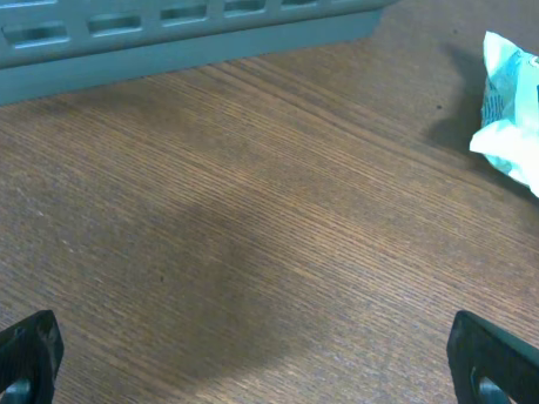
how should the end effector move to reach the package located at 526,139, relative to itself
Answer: About 156 mm to the right, 8 mm up and 141 mm forward.
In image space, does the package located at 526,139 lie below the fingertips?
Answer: No.
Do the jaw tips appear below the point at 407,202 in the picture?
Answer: Yes.
